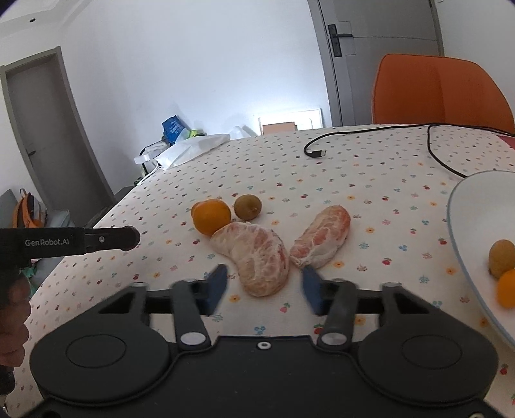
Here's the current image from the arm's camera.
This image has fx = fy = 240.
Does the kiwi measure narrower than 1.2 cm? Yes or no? no
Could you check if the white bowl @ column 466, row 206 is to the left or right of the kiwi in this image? right
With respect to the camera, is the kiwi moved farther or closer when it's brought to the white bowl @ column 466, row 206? closer
